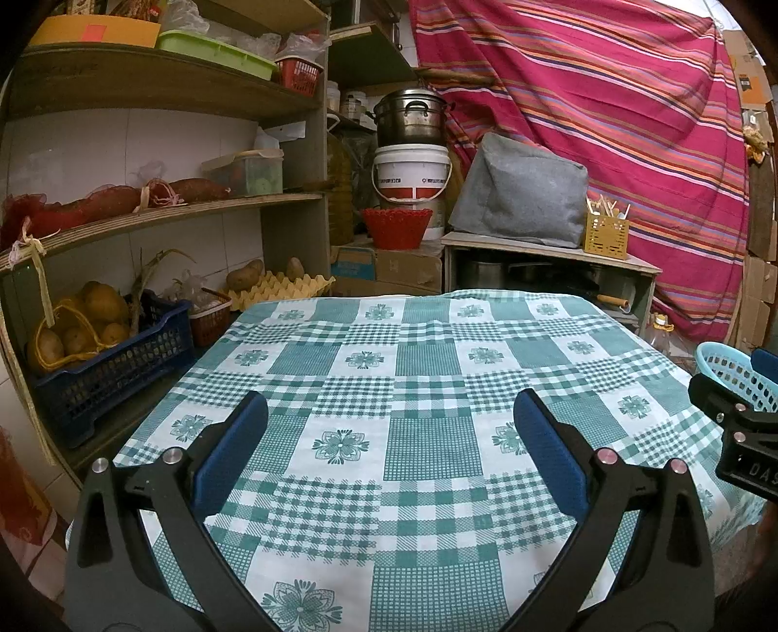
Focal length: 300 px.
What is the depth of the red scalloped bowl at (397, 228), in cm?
94.0
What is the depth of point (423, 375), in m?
0.343
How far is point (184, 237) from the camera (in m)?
0.645
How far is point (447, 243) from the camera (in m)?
0.897
